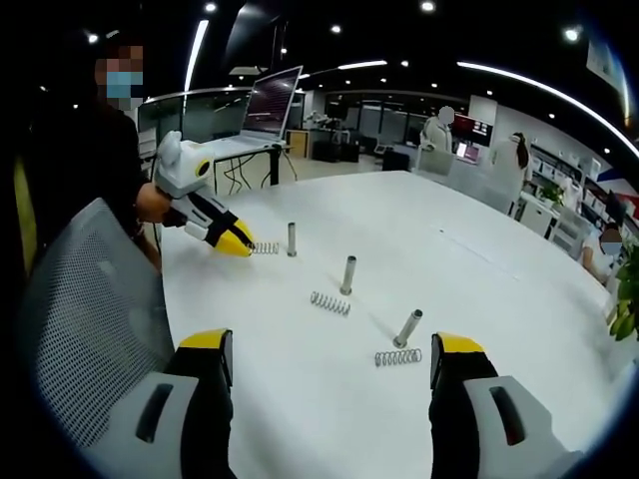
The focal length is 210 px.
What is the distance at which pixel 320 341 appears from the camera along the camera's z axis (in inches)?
8.75

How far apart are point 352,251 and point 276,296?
0.555ft

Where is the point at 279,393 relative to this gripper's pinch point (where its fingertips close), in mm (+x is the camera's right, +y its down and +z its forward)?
(-52, 85, 37)

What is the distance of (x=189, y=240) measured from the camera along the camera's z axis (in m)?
0.361

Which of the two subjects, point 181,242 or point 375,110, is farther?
point 375,110

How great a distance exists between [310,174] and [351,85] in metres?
3.618

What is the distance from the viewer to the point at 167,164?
19.2 cm

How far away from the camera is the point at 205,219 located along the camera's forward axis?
24.8 cm

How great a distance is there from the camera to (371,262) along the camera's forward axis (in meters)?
0.361

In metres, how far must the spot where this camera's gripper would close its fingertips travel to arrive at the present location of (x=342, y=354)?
0.105

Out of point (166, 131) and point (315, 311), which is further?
point (166, 131)

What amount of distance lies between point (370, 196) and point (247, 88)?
609.8 cm

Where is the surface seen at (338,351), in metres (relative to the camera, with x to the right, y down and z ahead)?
(0.012, 0.121, 0.212)

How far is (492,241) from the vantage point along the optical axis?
0.490m

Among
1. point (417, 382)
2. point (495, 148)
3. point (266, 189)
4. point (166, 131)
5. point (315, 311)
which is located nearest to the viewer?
point (417, 382)

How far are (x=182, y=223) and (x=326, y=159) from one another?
498.7cm

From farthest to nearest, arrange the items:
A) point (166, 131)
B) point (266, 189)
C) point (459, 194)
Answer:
point (166, 131), point (459, 194), point (266, 189)

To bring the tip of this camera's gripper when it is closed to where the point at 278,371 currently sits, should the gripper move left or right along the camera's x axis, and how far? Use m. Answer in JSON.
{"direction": "left", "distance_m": 0.056}

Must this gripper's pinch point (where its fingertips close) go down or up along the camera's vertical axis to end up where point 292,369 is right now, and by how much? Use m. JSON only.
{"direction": "down", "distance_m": 0.070}

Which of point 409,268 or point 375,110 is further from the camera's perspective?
point 375,110

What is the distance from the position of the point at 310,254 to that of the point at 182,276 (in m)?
0.224

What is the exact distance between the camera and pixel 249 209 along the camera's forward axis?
0.503m

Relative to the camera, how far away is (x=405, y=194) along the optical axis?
0.737 m

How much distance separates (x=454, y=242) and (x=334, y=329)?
0.386m

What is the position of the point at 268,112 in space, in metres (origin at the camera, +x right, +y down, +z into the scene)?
(-0.195, -0.421, 0.566)

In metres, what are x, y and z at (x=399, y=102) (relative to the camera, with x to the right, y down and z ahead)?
(1.965, -3.876, 4.638)

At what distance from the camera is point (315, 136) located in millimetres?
4615
